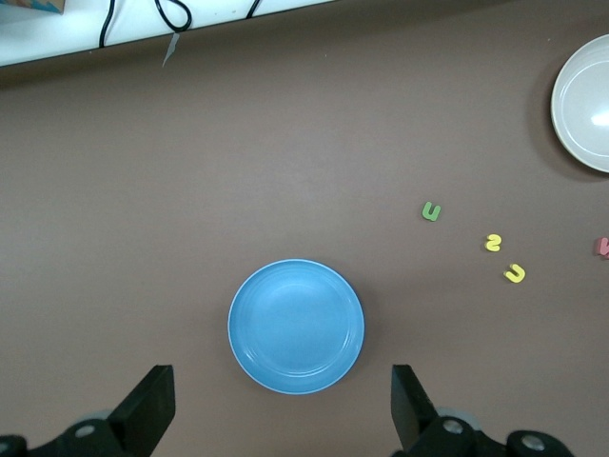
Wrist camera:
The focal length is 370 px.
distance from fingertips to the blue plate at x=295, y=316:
0.393 metres
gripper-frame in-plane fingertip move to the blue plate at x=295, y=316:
left: 0.008 metres, then down: 0.097 metres
